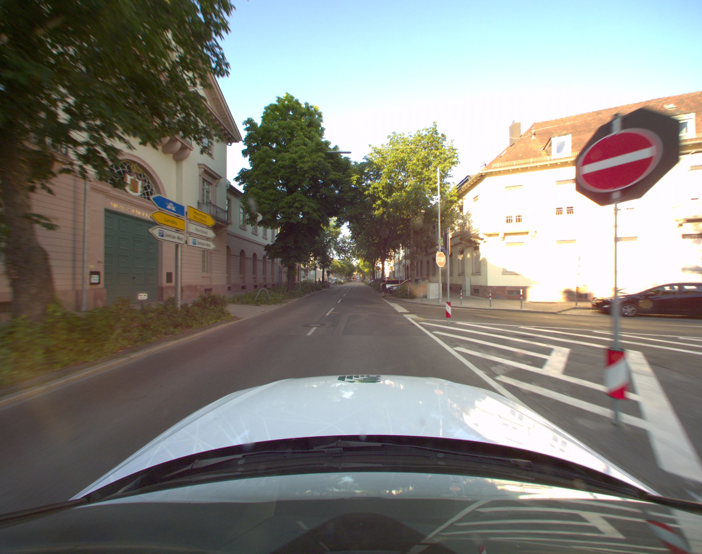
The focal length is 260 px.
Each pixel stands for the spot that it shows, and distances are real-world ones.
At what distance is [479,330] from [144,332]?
9192 millimetres

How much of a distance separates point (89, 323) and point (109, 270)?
962cm

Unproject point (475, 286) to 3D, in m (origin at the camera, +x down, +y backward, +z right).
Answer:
(0.77, -19.26, 8.76)

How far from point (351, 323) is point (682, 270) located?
18133mm

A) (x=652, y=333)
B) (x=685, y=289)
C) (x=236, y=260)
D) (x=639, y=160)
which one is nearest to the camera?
(x=639, y=160)

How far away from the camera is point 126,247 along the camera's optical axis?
1317cm

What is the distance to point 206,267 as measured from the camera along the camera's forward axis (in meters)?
19.5

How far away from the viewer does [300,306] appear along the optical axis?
15.9m

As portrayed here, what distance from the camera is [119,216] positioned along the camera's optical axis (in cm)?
1281

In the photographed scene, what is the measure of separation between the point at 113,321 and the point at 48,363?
1.07 meters

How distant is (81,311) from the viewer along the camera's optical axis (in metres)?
5.30

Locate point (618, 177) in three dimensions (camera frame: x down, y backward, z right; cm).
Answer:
(-101, -273, 272)

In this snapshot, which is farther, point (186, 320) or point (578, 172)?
point (186, 320)

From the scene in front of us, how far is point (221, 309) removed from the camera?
1045cm

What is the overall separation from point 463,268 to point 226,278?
20.5 meters

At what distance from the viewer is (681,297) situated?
10664 millimetres

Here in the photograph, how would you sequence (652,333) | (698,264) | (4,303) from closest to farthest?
1. (652,333)
2. (4,303)
3. (698,264)

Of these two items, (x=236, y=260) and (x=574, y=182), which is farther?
(x=236, y=260)

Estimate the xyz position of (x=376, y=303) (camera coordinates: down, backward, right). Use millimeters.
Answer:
(1786, -16893, 1303)

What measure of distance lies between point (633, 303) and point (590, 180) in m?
12.7

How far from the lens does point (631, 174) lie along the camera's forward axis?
2.65 meters

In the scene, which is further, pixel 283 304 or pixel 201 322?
pixel 283 304

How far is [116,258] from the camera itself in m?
12.7
